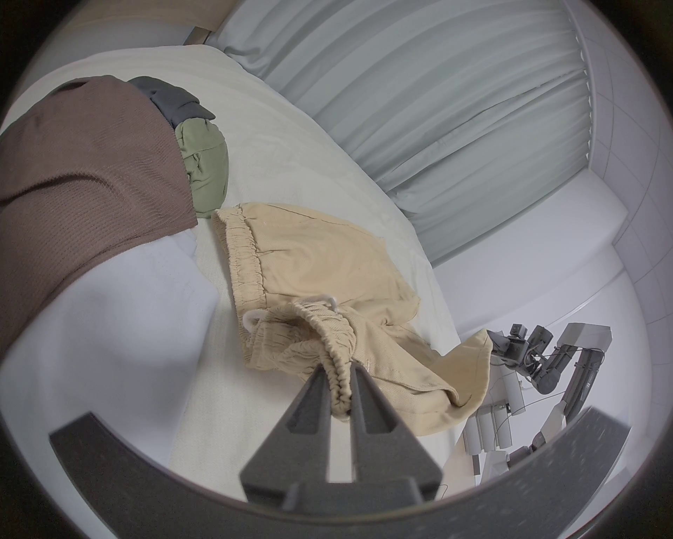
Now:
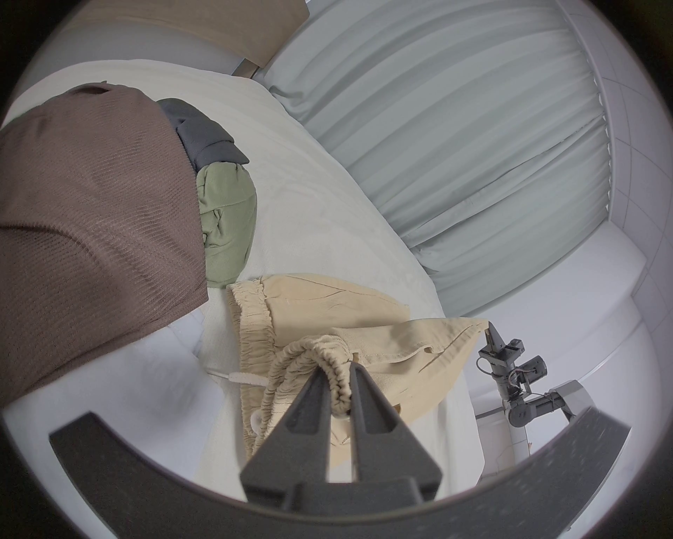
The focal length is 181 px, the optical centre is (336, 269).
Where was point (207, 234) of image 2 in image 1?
[190, 173]
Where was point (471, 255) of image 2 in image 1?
[448, 195]
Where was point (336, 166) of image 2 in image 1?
[301, 116]
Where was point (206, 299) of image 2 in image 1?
[196, 223]
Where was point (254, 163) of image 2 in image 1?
[219, 119]
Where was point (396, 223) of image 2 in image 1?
[370, 168]
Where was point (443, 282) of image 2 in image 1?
[421, 224]
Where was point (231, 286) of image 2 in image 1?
[215, 211]
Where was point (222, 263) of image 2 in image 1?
[205, 195]
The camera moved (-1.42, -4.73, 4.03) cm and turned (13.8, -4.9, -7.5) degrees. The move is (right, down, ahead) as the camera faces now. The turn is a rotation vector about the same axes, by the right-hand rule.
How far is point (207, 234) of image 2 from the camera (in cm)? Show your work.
Match in image 1: (190, 173)
Lens distortion: too large to triangulate
Depth ≈ 13.3 cm
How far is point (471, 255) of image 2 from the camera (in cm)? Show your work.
Match in image 1: (448, 195)
Lens distortion: too large to triangulate
Depth ≈ 128.8 cm
